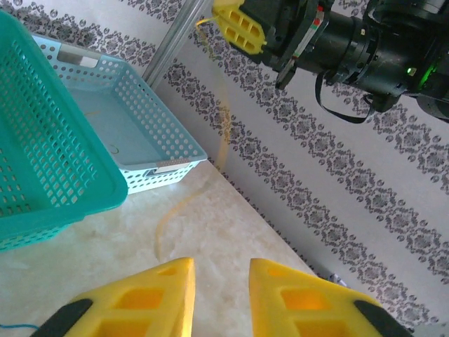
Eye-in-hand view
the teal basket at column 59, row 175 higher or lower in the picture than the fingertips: higher
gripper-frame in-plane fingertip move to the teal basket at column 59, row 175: 0.19 m to the left, 0.07 m down
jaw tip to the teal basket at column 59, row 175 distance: 0.30 m
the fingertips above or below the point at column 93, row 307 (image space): above
